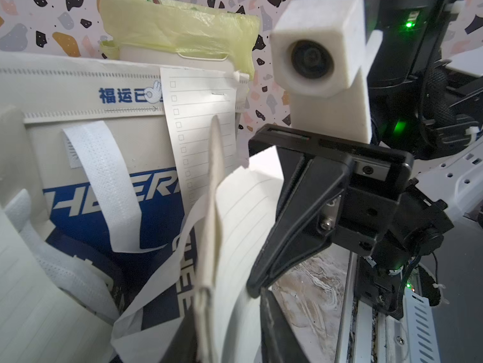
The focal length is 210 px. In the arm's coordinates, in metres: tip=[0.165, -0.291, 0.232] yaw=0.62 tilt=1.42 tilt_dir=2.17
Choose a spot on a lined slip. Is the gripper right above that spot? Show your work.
Lined slip: pixel (198, 91)
Spot straight below the gripper: (236, 301)
Gap right in the picture ≈ -0.039 m
Gap up in the picture ≈ 0.140 m
Picture right, in the arm's axes = (cos(yaw), sin(yaw)) = (cos(0.62), sin(0.62)) = (0.814, 0.581)
Picture up, in the arm's axes = (-sin(yaw), cos(yaw)) = (-0.581, 0.814)
Move = gap right × picture right + gap up × picture up = -0.039 × (0.814, 0.581) + 0.140 × (-0.581, 0.814) = (-0.113, 0.091) m
New position = tip + move = (0.165, -0.291) + (-0.113, 0.091) = (0.052, -0.200) m
Length of the move = √((-0.113)² + 0.091²) = 0.145 m
Lined up (within 0.02 m)? 0.145 ≥ 0.02, so no
